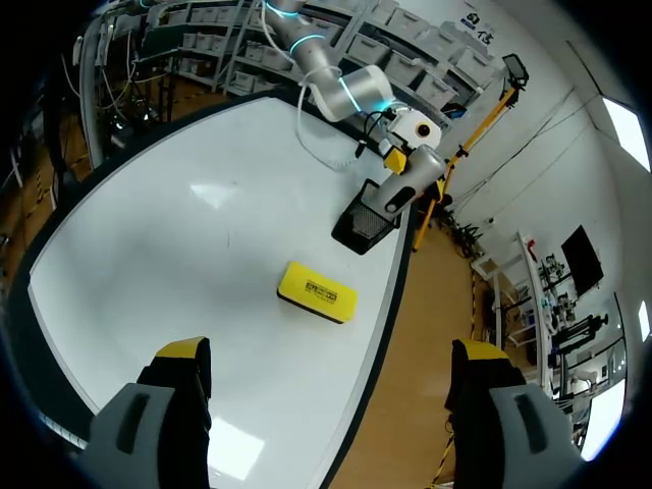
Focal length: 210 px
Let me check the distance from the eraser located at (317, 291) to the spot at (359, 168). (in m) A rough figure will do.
0.39 m.
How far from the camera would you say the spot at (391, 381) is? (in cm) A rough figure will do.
109 cm.
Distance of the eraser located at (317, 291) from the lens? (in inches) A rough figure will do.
11 in.
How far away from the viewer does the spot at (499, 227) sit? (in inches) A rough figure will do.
86 in.
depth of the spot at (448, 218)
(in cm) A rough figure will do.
234 cm.
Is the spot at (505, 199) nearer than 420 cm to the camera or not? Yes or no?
Yes.
